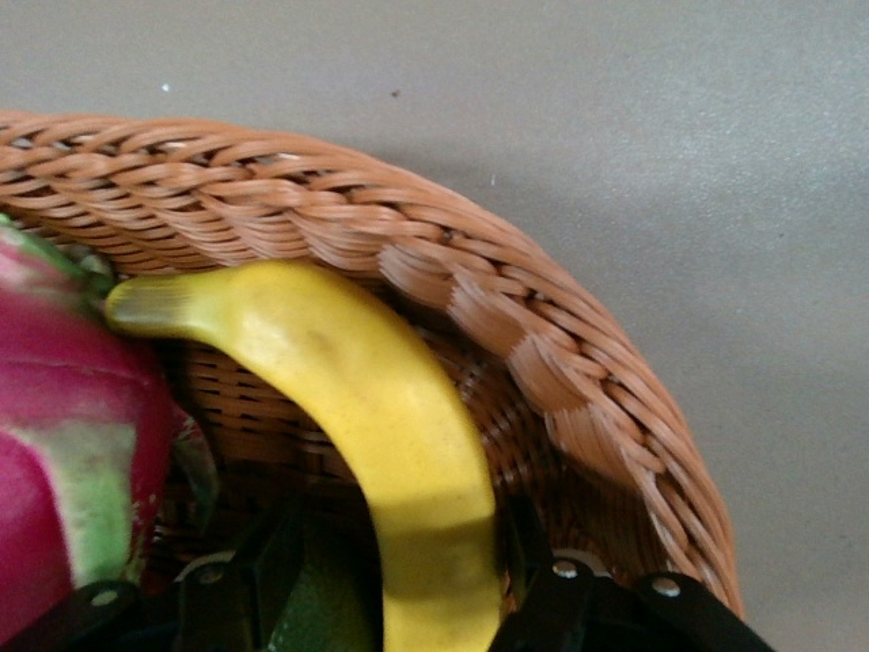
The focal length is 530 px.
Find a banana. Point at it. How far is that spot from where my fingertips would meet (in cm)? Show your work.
Where the fingertips would meet: pixel (403, 519), depth ≈ 16.4 cm
Banana: pixel (300, 325), depth ≈ 13.1 cm
Ahead = object depth − fingertip depth = 13.1 − 16.4 = -3.3 cm
Right of the fingertips ≈ -2.3 cm
Down from the fingertips ≈ -6.0 cm
Straight-line distance = √(ahead² + right² + down²) = √((-3.3)² + (-2.3)² + (-6.0)²) = 7.2 cm
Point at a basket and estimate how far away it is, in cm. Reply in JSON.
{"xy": [584, 433], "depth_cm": 12.1}
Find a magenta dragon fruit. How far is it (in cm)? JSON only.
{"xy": [95, 427], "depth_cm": 12.3}
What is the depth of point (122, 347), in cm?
13.9
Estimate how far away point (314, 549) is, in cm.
14.7
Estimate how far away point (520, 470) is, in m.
0.155
